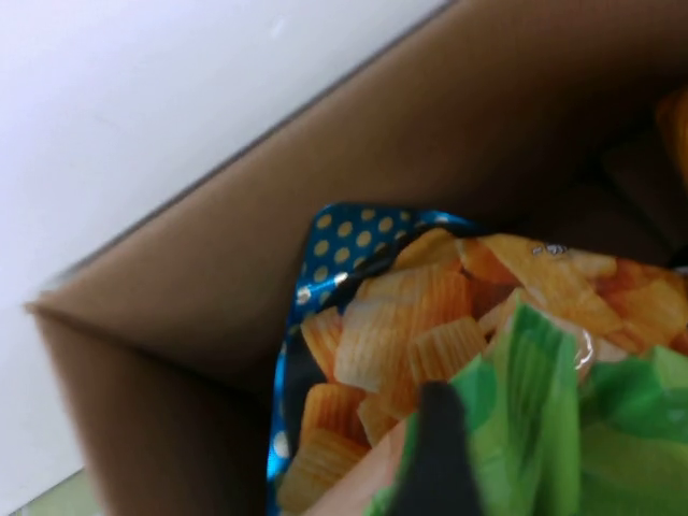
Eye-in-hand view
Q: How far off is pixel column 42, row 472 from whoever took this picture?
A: 33.3 cm.
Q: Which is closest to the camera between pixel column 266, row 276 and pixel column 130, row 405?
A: Pixel column 130, row 405, I think.
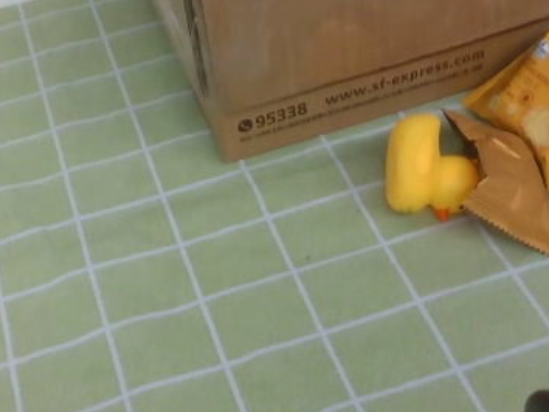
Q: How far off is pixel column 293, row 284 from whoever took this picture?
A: 46.5 cm.
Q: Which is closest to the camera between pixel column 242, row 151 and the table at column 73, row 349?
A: The table at column 73, row 349, I think.
